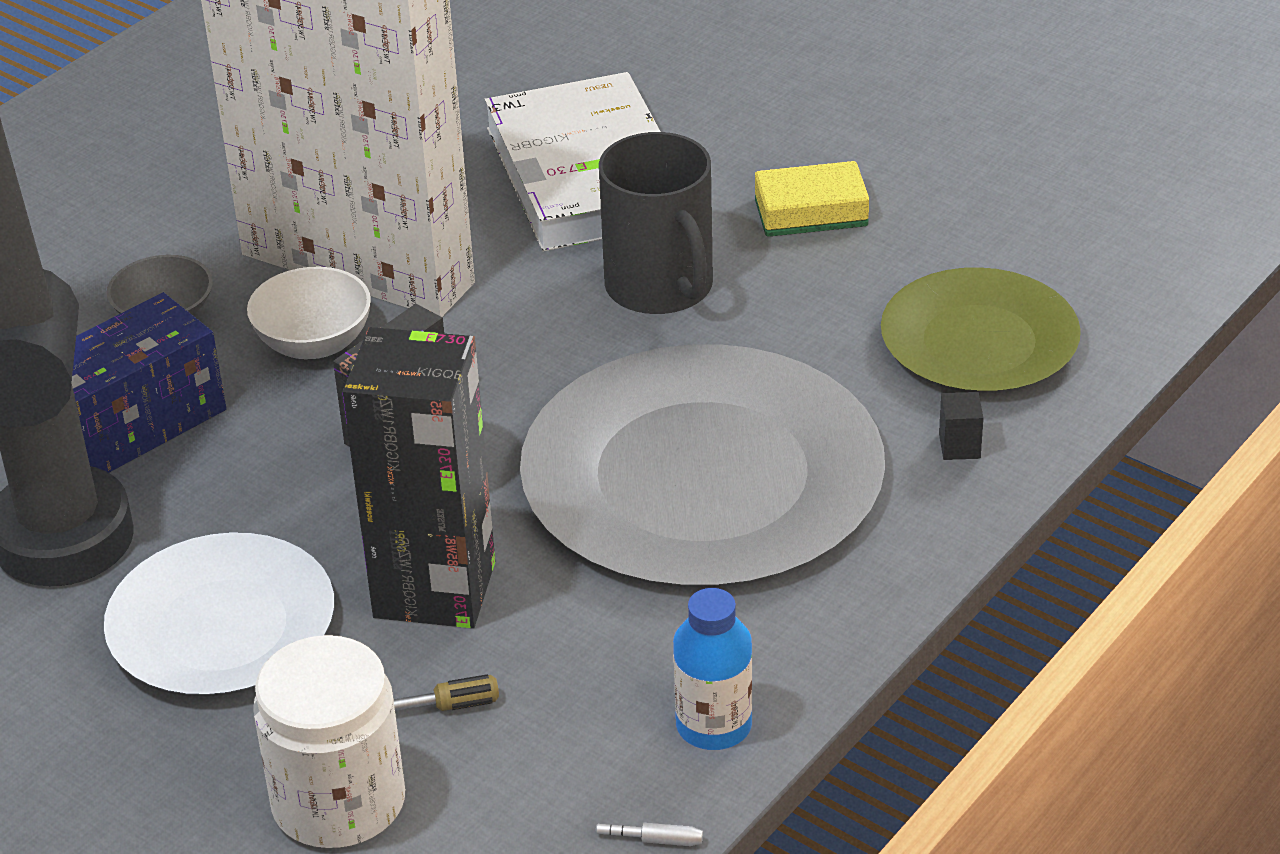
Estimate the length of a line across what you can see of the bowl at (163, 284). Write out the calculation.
Actual span ~ 8.1 cm
Endpoints: (109, 283), (211, 285)
Span in pixels = sqrt((211 - 109)**2 + (285 - 283)**2) = 102 px
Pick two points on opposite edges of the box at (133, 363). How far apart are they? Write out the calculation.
Actual span ~ 10.0 cm
Endpoints: (111, 318), (171, 438)
Span in pixels = sqrt((171 - 111)**2 + (438 - 318)**2) = 134 px
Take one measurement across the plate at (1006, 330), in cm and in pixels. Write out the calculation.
Actual span ~ 15.2 cm
Endpoints: (881, 321), (1079, 336)
Span in pixels = sqrt((1079 - 881)**2 + (336 - 321)**2) = 199 px
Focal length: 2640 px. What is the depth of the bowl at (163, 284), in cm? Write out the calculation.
Depth = focal length * actual span / span in pixels = 2640 * 8.1 / 102 = 209.6 cm
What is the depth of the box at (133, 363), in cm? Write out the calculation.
Depth = focal length * actual span / span in pixels = 2640 * 10.0 / 134 = 197.0 cm
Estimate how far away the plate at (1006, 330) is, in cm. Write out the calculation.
Depth = focal length * actual span / span in pixels = 2640 * 15.2 / 199 = 201.6 cm
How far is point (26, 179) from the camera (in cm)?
224.7
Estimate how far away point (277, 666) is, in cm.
163.5
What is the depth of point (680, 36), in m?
2.39
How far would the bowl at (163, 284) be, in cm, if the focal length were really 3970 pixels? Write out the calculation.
Depth = focal length * actual span / span in pixels = 3970 * 8.1 / 102 = 315.3 cm
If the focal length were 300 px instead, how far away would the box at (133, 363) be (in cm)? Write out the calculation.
Depth = focal length * actual span / span in pixels = 300 * 10.0 / 134 = 22.4 cm
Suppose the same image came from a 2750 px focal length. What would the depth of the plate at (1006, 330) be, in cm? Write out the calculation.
Depth = focal length * actual span / span in pixels = 2750 * 15.2 / 199 = 210.1 cm
